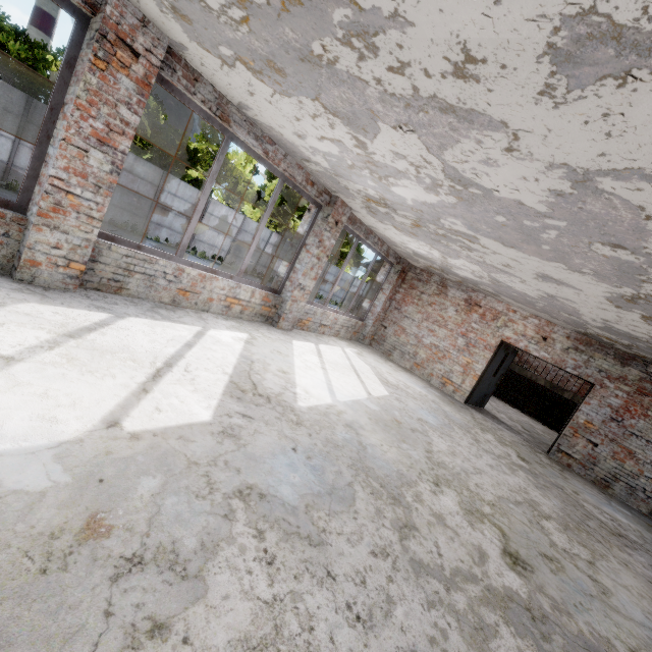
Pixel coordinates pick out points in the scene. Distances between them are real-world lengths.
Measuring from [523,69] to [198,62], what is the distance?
12.5 feet

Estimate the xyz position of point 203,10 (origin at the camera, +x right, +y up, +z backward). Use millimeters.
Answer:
(-1076, 2764, -2857)

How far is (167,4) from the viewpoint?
120 inches

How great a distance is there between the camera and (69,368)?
272cm

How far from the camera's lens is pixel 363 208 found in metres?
6.95

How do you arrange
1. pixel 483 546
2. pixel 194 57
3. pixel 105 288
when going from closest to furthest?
pixel 483 546 → pixel 194 57 → pixel 105 288

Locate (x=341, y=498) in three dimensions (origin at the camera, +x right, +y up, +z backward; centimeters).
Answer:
(14, -149, -282)

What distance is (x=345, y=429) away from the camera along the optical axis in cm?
417

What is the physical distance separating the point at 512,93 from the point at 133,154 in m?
19.6

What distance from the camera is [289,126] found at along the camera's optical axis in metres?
4.50

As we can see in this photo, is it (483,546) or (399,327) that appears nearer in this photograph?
(483,546)

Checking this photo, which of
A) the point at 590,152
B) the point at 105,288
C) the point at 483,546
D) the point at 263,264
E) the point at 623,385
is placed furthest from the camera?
the point at 263,264

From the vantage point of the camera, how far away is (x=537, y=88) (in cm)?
195

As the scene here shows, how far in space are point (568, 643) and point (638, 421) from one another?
774cm

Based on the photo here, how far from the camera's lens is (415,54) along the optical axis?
2.16 metres

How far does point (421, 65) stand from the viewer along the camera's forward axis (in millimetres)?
2230

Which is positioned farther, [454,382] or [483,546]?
[454,382]

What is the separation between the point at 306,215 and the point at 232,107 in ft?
9.50

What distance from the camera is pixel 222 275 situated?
6086mm

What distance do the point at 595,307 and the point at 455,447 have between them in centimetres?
342

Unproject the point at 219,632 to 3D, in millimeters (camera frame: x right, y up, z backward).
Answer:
(-487, -1400, -1491)

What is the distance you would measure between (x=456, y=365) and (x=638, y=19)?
947 centimetres

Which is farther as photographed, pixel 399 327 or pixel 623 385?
pixel 399 327
